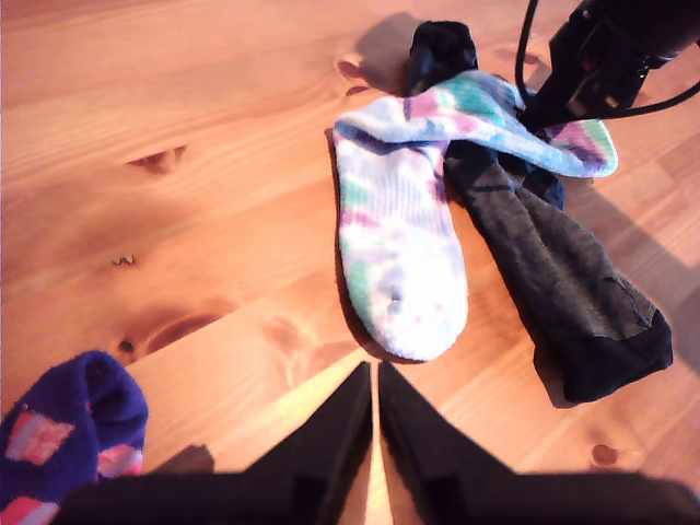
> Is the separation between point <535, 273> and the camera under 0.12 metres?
Nope
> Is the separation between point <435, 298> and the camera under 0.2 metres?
Nope
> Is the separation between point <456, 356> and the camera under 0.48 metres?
Yep
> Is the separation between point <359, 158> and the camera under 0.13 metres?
Nope
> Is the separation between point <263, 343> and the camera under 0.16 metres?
Nope
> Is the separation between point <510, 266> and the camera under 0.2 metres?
Nope
